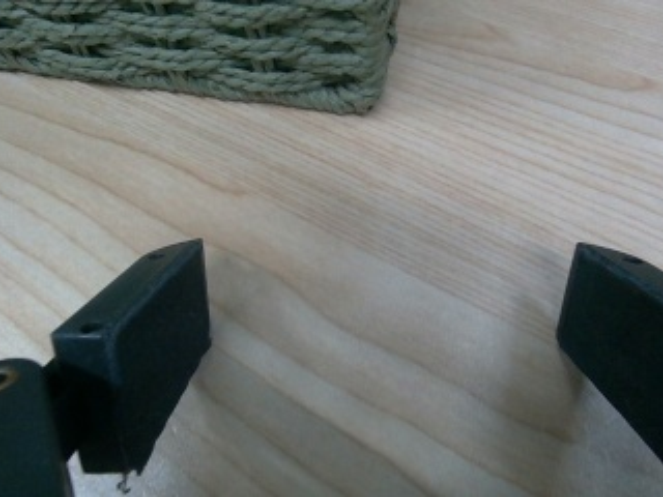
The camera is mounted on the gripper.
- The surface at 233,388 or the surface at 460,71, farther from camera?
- the surface at 460,71
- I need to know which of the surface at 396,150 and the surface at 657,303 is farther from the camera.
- the surface at 396,150
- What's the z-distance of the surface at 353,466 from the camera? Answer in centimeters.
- 8.9 centimeters
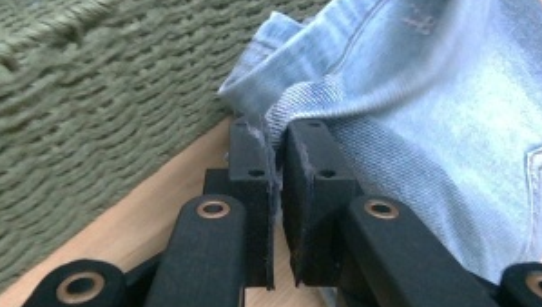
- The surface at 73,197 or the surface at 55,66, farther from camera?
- the surface at 73,197
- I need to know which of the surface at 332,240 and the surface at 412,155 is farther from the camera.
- the surface at 412,155
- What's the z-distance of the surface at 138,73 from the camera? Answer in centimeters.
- 18.0 centimeters
